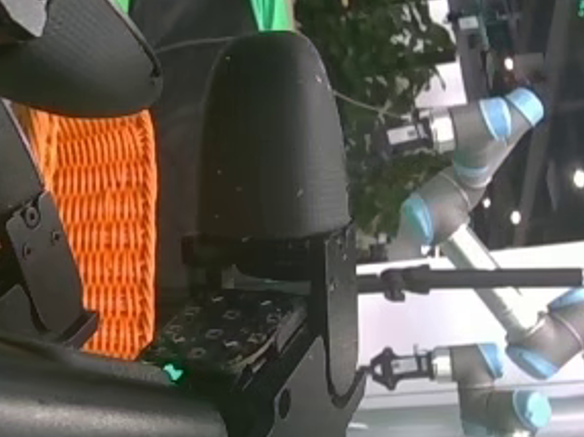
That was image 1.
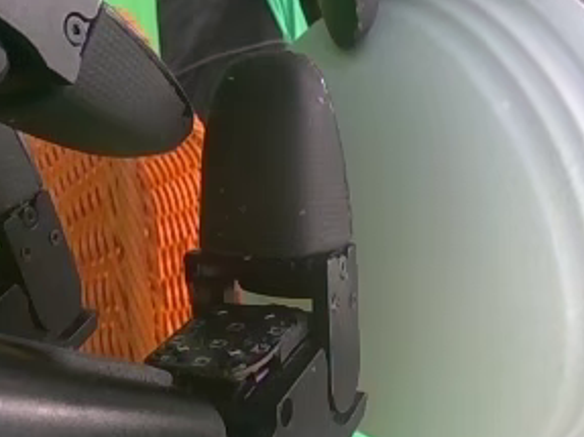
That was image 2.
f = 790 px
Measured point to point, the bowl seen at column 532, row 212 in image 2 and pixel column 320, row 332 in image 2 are 0.10 m apart.
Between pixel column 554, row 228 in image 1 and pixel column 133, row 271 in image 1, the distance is 6.15 m.
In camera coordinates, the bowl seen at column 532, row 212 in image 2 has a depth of 0.23 m.
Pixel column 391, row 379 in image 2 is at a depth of 0.27 m.
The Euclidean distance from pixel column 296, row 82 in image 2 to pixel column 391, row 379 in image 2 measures 0.15 m.
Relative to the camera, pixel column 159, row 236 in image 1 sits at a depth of 1.07 m.
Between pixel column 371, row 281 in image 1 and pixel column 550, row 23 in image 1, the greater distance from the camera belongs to pixel column 550, row 23 in image 1.
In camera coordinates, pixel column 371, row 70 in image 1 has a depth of 5.19 m.
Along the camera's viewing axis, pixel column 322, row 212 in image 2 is 0.15 m out.
